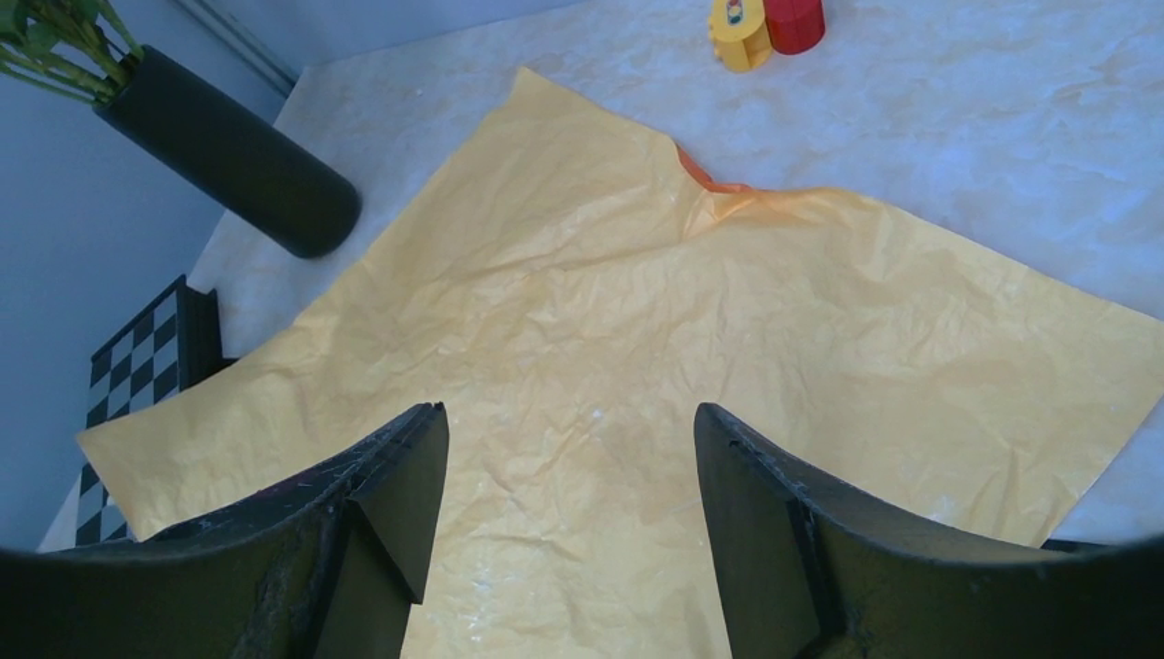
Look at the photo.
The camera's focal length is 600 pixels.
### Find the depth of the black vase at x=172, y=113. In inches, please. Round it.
roughly 19 inches

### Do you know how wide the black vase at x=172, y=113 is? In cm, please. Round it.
roughly 8 centimeters

